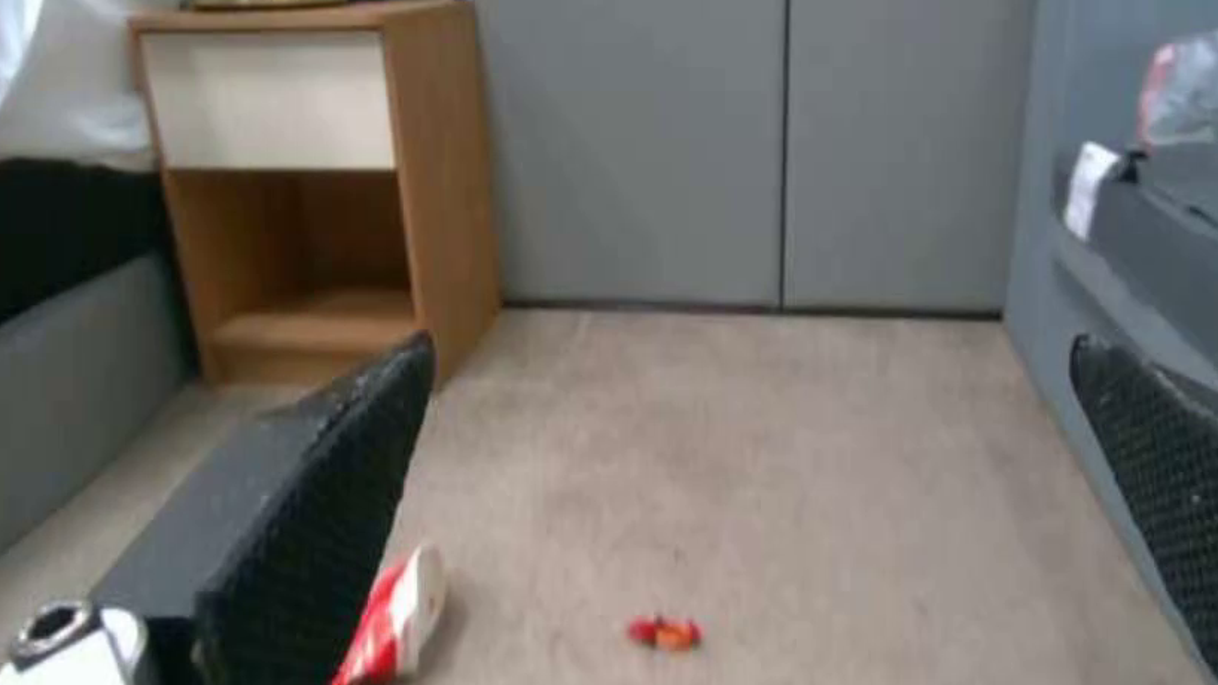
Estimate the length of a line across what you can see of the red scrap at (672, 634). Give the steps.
Actual size ~ 7.8 cm
Edges: (627, 627), (702, 639)
Size in pixels = sqrt((702 - 627)**2 + (639 - 627)**2) = 76 px
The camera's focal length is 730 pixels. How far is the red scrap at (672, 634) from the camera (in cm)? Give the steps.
Depth = focal length * actual size / size in pixels = 730 * 7.8 / 76 = 74.9 cm
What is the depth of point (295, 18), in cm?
99.4
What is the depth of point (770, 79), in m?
1.29
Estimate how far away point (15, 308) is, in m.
0.87
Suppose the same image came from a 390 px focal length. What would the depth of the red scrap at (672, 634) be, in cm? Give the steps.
Depth = focal length * actual size / size in pixels = 390 * 7.8 / 76 = 40.0 cm
